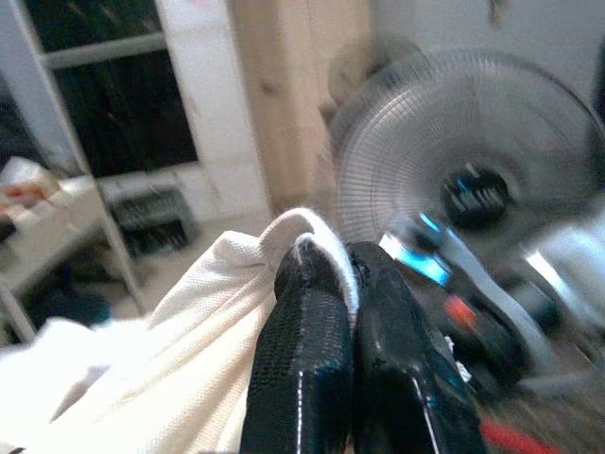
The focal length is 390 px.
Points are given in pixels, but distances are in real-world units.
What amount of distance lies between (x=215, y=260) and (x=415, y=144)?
1.768 feet

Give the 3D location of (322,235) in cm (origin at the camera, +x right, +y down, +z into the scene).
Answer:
(0.4, 0.2, 8.1)

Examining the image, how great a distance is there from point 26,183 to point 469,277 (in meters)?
1.252

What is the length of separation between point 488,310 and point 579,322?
5.6 cm

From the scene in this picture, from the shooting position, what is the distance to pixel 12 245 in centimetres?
92.9

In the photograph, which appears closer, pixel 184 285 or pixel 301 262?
pixel 301 262

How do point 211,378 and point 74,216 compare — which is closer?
point 211,378

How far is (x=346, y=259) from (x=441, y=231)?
6.41 inches

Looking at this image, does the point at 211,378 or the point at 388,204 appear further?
the point at 388,204

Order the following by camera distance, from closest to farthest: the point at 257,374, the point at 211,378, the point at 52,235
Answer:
the point at 257,374
the point at 211,378
the point at 52,235

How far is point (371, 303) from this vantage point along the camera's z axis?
6.7 cm

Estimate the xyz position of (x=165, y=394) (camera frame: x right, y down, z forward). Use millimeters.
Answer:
(-39, 47, 107)

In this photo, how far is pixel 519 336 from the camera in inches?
8.27

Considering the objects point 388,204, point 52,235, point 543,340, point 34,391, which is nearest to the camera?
point 543,340

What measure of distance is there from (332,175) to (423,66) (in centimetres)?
22.3

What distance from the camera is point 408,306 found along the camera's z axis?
0.066 meters

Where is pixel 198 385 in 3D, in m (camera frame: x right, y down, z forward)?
(-0.030, 0.044, 0.107)

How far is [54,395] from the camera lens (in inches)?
13.85

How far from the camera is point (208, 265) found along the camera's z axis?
0.121 m

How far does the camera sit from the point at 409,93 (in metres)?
0.600

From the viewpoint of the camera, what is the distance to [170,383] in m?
0.110

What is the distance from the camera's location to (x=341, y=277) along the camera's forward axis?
0.072 m

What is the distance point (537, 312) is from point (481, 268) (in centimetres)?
4.0
